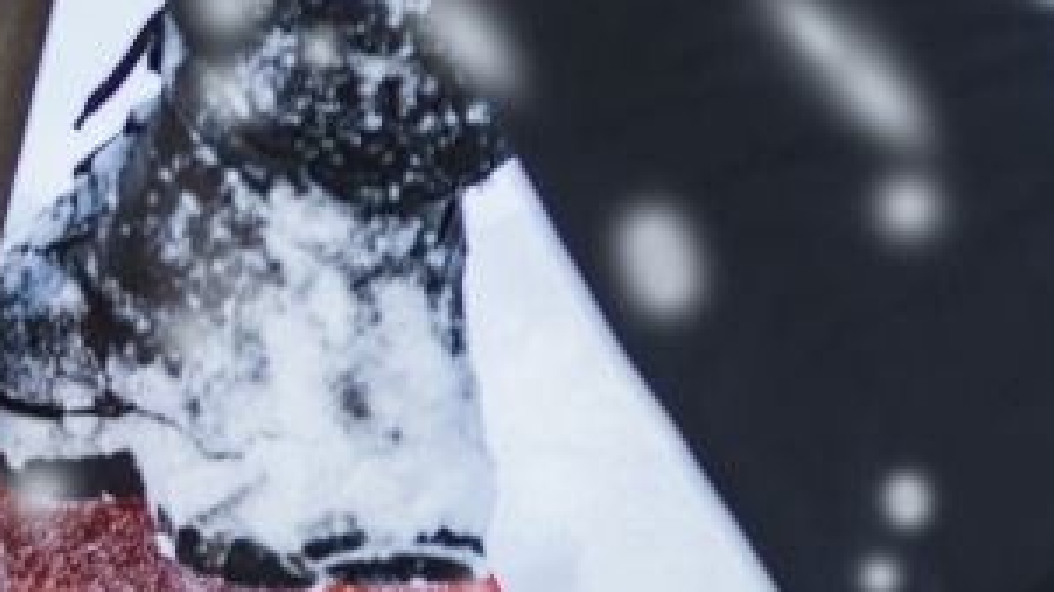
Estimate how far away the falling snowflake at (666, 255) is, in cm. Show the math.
Edges: (660, 203), (660, 321)
True size ≈ 3.4 cm
Apparent size = 321 − 203 = 118 px
Focal length ≈ 12320 px
Distance from the camera = focal length × true size / apparent size = 12320 × 3.4 / 118 = 355.0 cm
